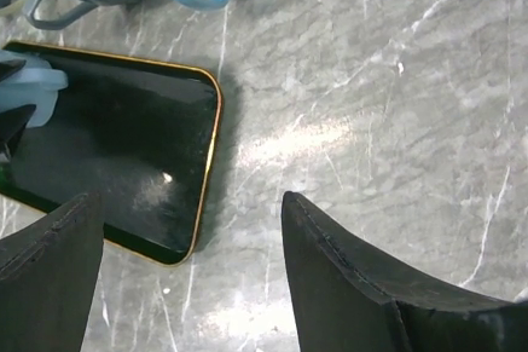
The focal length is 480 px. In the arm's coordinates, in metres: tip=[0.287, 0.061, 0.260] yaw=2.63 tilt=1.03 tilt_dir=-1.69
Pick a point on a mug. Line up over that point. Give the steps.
Mug: pixel (36, 86)
Where the gripper would land: (380, 178)
Error right in the picture ≈ -0.326 m
Error up in the picture ≈ 0.090 m
Picture right, in the arm's axes = (cos(yaw), sin(yaw)) = (cos(2.63), sin(2.63)) = (-0.872, 0.490)
Picture up, in the arm's axes = (-sin(yaw), cos(yaw)) = (-0.490, -0.872)
Move = error right * picture right + error up * picture up = -0.326 * (-0.872, 0.490) + 0.090 * (-0.490, -0.872) = (0.240, -0.238) m
New position = tip + move = (0.287, 0.061) + (0.240, -0.238) = (0.527, -0.177) m
Length of the move = sqrt(0.240^2 + (-0.238)^2) = 0.338 m
Lined up before moving (within 0.02 m)? 0.338 >= 0.02, so no
